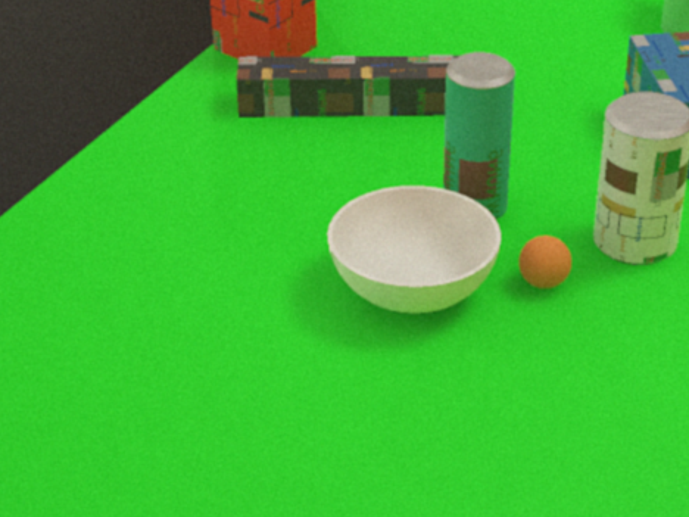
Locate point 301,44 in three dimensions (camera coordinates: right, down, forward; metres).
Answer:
(-0.042, -0.206, 1.419)

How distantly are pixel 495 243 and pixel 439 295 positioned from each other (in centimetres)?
6.8

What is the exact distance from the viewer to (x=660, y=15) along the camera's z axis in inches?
58.51

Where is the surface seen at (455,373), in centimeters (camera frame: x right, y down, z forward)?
(7.9, 8.1, 104.7)

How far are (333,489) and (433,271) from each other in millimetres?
240

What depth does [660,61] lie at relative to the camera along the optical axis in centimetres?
125.1

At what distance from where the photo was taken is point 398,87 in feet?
4.314

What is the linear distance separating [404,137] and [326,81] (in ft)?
0.283

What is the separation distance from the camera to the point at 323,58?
1.340 metres

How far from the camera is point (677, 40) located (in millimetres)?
1280

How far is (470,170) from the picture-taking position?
115.9cm

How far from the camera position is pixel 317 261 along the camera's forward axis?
3.798 ft

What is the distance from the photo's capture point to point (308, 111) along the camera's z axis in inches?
52.37

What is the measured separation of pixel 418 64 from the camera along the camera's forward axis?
1.329m

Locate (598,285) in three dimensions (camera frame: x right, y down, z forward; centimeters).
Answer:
(19.5, 2.0, 112.7)
